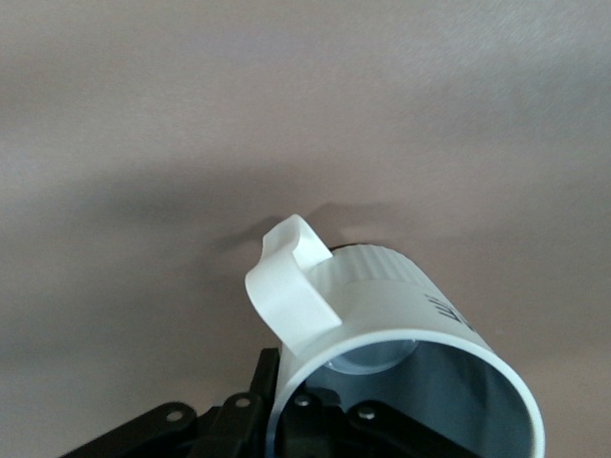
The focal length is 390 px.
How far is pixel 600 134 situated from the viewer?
0.565 feet

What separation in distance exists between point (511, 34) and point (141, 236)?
0.20 m

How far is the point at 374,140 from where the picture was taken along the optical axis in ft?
0.59

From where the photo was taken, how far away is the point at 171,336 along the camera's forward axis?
8.68 inches

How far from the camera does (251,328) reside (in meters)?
0.21

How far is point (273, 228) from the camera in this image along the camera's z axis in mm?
196

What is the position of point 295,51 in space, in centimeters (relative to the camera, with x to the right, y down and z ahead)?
(-0.5, -8.0, 17.3)

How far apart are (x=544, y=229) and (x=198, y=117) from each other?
0.18 meters

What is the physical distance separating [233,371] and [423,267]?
122 millimetres

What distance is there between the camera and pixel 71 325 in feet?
0.74

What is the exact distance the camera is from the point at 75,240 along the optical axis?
210 millimetres

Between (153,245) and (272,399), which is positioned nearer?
(272,399)

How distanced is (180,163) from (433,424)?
16.4cm

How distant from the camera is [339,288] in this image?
14.1 cm

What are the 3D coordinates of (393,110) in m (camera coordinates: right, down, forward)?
(0.041, -0.055, 0.177)

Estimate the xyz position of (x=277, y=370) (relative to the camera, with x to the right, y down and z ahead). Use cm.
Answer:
(-1.1, 5.5, 14.9)

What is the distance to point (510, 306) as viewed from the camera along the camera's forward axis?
0.20 meters

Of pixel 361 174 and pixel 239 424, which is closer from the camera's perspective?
pixel 239 424

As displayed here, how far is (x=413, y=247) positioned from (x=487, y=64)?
9.0 centimetres

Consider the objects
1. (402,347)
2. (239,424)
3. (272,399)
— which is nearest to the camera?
(239,424)

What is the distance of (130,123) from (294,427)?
0.522 ft

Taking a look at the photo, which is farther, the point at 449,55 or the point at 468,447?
the point at 449,55

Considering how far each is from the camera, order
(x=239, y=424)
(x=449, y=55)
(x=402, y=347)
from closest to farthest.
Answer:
(x=239, y=424), (x=449, y=55), (x=402, y=347)
